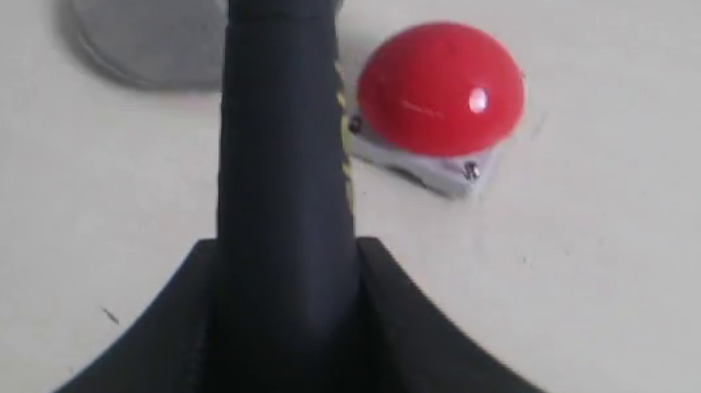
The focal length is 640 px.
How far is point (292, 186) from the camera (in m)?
0.09
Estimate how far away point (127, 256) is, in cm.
37.5
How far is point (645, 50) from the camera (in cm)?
42.3
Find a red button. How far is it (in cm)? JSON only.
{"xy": [440, 86], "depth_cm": 34.2}
